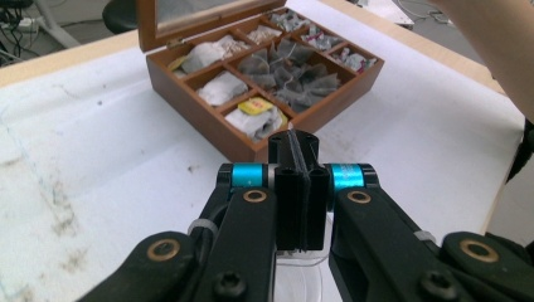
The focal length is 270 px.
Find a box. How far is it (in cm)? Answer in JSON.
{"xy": [234, 18], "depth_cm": 39.2}
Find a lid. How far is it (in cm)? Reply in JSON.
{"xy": [171, 19], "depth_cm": 31.5}
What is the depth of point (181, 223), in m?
0.253
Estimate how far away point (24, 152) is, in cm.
27.9
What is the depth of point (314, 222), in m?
0.088
